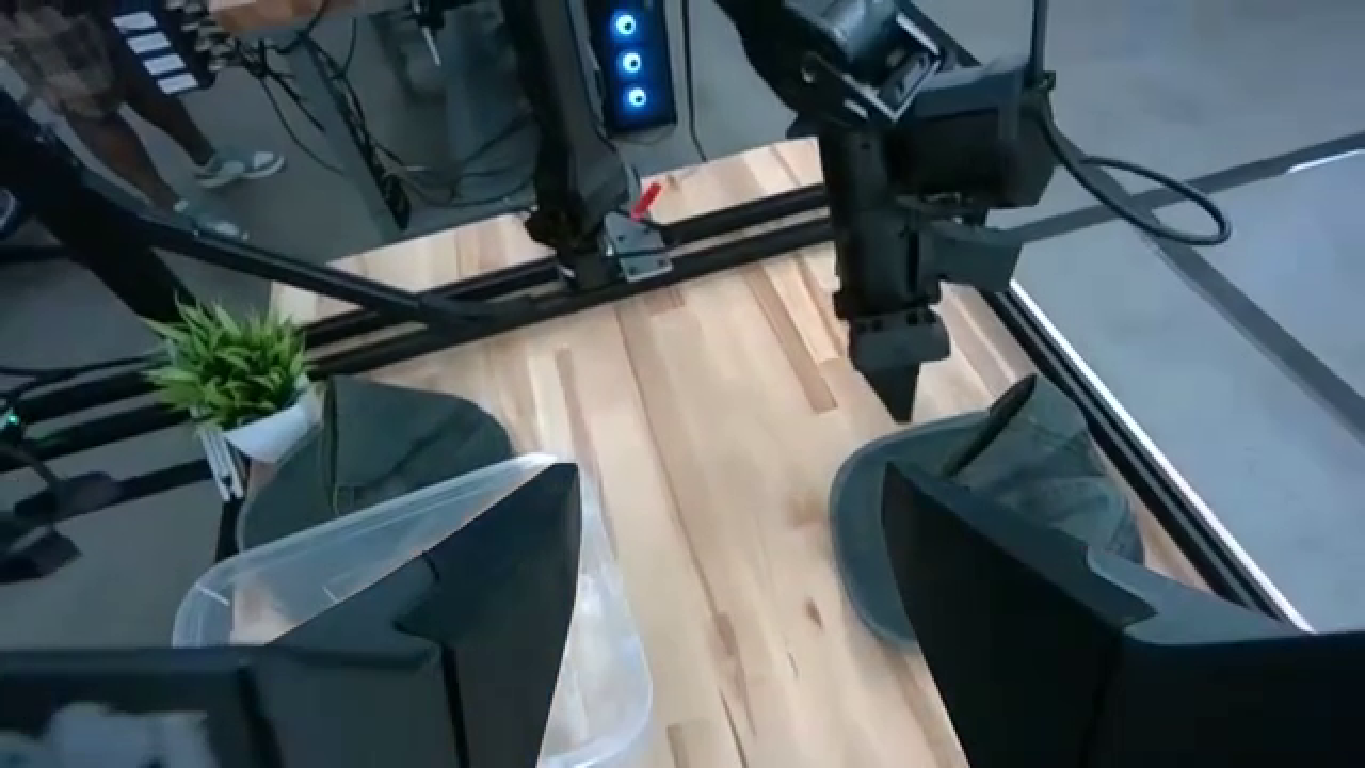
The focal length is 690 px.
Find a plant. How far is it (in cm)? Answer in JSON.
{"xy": [235, 370], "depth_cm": 56.3}
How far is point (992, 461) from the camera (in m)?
0.51
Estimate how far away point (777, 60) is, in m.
0.39
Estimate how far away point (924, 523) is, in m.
0.09
